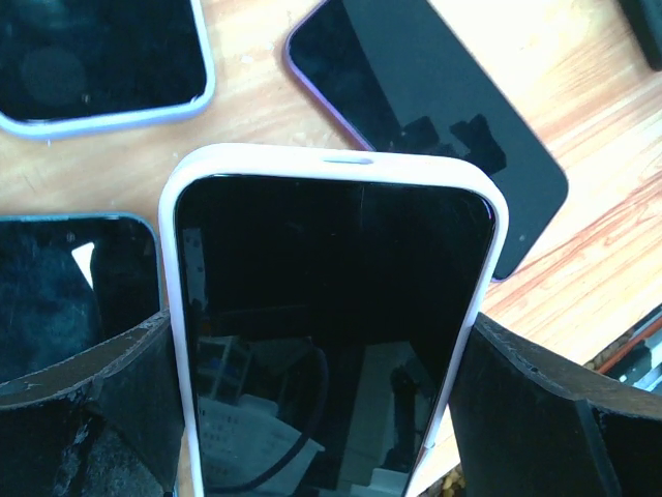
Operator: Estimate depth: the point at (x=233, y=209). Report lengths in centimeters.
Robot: 9.1 cm
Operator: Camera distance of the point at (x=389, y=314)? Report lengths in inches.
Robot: 4.3 in
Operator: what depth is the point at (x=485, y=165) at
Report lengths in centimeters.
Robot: 20.9 cm
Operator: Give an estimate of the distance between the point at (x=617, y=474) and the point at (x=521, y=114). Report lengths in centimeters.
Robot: 19.9 cm
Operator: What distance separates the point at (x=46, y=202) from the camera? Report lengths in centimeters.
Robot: 15.6 cm
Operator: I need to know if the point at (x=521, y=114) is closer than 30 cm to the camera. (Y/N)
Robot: Y
